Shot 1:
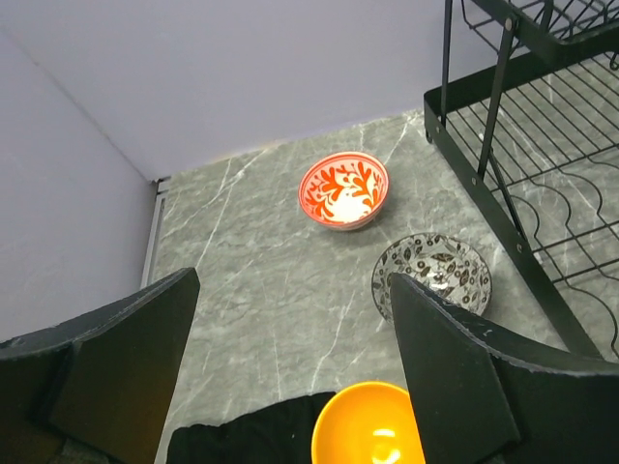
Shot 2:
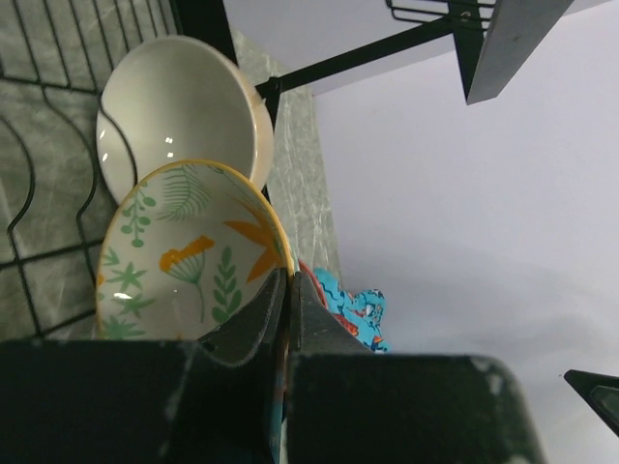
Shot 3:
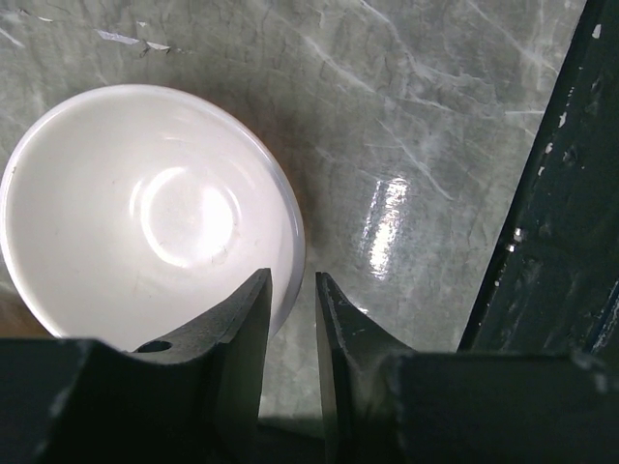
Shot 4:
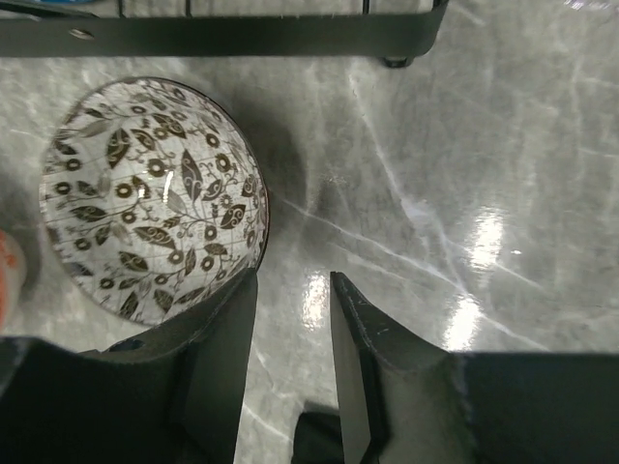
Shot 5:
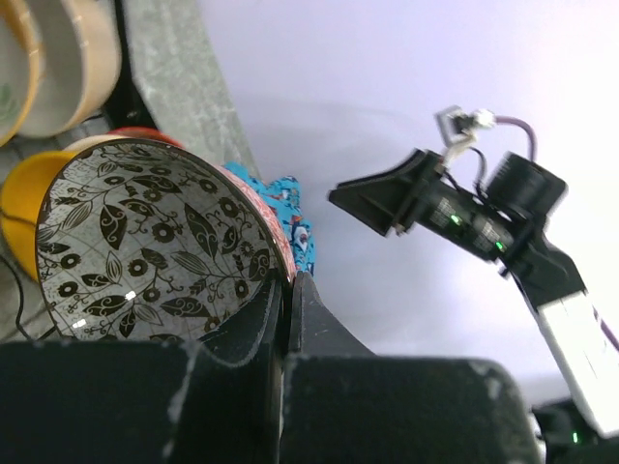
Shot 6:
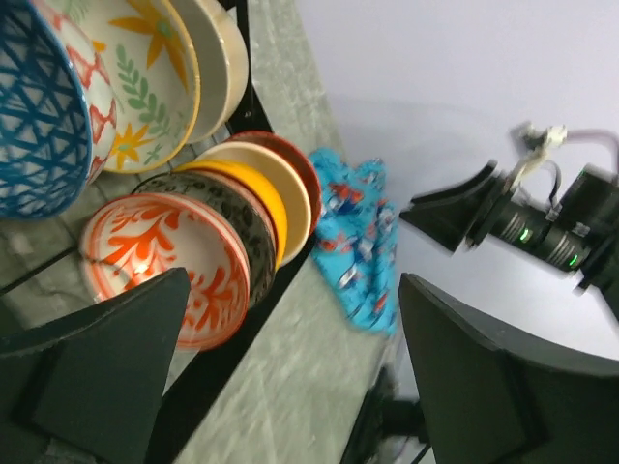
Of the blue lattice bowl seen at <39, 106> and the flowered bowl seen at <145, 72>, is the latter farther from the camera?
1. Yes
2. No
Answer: 1.
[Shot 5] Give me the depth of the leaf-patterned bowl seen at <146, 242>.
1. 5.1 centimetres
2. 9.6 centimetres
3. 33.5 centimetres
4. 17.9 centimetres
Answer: 4.
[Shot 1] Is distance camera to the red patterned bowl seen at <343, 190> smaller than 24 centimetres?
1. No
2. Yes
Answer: 1.
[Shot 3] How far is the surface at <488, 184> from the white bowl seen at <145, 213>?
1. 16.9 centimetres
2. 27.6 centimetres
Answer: 1.
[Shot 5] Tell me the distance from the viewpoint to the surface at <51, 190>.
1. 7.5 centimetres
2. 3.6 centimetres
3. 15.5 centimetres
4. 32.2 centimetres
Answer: 3.
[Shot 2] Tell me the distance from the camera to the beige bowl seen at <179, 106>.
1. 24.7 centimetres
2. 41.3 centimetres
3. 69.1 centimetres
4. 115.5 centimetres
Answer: 1.
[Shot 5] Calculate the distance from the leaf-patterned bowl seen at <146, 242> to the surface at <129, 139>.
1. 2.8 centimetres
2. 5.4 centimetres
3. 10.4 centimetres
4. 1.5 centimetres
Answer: 2.
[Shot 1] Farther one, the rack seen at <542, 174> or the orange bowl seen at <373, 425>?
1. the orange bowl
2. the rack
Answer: 2.
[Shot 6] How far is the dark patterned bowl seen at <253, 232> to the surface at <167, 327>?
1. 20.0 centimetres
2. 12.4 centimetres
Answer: 2.
